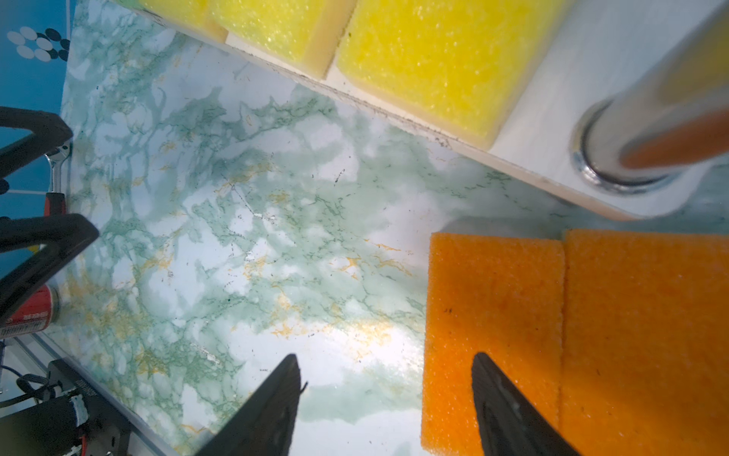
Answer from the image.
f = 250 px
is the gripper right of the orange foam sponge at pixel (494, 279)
no
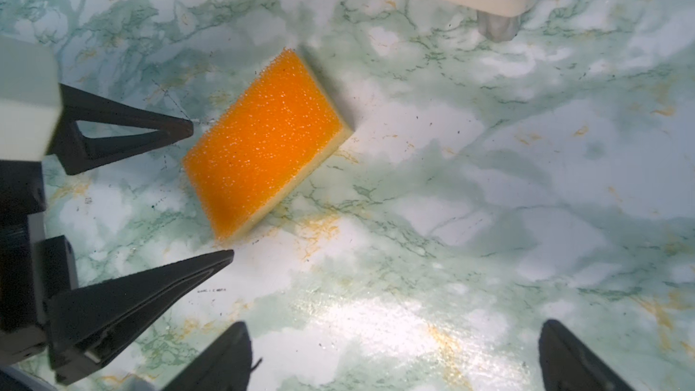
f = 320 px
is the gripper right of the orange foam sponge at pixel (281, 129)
yes
